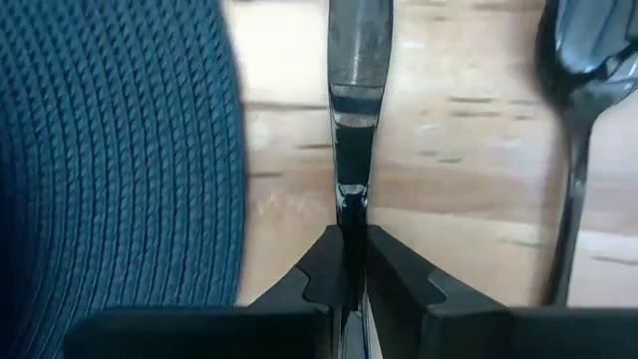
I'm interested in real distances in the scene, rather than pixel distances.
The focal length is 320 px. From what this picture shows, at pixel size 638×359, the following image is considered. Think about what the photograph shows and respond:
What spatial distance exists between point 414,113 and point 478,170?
0.029 meters

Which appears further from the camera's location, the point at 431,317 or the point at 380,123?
the point at 380,123

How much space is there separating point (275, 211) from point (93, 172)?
0.067m

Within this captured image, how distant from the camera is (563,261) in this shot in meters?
0.107

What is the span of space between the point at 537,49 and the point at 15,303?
0.665 feet

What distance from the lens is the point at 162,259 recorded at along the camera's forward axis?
0.379 ft

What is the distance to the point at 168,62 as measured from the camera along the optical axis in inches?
4.33

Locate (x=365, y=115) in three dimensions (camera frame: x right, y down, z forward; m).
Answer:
(0.015, -0.021, 0.104)

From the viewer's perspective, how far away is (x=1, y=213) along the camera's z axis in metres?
0.118

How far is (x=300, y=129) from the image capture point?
0.111 metres

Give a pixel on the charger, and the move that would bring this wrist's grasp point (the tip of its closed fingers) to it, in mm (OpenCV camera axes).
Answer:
(111, 150), offset (-85, -30, 5)

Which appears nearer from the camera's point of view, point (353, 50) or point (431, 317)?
point (431, 317)

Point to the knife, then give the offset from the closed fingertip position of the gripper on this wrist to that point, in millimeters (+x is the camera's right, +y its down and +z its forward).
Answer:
(358, 60), offset (2, -57, -6)

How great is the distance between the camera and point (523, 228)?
10.8 centimetres

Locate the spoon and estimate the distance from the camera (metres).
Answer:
[588,91], 0.096 metres

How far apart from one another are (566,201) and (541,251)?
0.019 meters

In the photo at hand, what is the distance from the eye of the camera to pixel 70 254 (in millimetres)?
118

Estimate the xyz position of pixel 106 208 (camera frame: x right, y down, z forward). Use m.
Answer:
(-0.077, 0.010, 0.115)

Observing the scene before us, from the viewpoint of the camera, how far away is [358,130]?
0.342 ft
